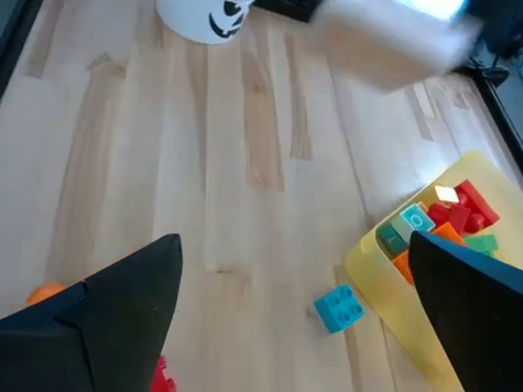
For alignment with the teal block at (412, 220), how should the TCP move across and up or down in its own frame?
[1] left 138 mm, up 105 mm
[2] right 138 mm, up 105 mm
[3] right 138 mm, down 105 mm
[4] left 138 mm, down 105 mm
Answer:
[3]
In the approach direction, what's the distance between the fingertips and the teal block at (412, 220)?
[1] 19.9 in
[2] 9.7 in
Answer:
[2]
